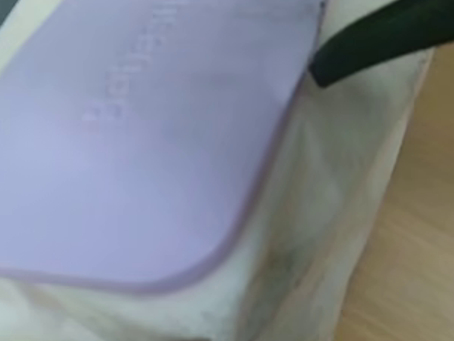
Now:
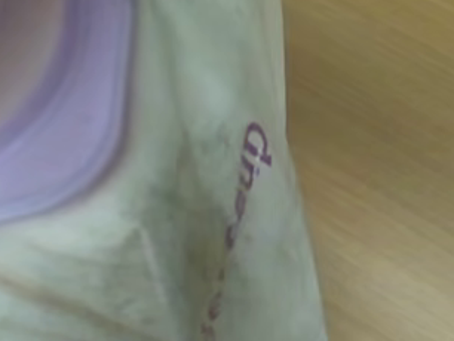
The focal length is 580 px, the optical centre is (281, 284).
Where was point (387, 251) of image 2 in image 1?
[403, 262]
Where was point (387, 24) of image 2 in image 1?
hidden
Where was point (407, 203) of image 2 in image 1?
[421, 216]
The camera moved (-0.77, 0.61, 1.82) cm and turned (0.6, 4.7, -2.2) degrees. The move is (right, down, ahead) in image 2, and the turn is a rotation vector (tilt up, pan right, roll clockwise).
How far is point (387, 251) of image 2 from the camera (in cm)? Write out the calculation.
Match in image 1: (403, 262)
Lens distortion: small
With the camera's turn undone = (403, 262) rotated by (-0.6, -4.7, 2.2) degrees = (355, 272)
Shift in x = 355 - 387 = -32 px
Pixels from centre = 355 - 281 = 74 px
Depth = (focal length · move right - pixels from centre · move ahead) / shift = (580 · (-0.77) - 74 · 1.82) / (-32) = (-446.6 - 134.68) / (-32) = -581.28 / (-32) = 18.2 cm
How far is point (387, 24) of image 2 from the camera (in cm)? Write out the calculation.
Match in image 1: hidden, so can't triangulate
Estimated depth ≈ 22.8 cm
